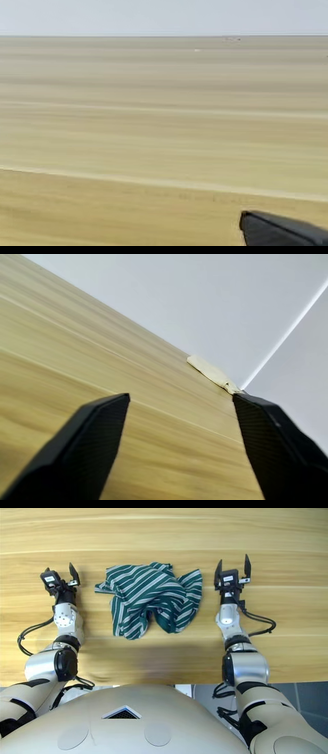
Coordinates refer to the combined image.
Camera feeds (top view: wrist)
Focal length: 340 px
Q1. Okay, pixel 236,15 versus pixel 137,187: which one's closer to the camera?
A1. Pixel 137,187

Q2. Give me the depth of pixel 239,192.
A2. 0.179m

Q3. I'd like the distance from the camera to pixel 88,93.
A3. 0.328m

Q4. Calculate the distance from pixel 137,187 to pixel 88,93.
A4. 0.172m

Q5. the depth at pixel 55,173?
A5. 0.187m

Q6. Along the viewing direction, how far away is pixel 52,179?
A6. 0.182m

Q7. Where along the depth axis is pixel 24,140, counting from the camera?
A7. 0.228m

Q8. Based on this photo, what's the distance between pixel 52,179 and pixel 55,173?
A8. 0.006m

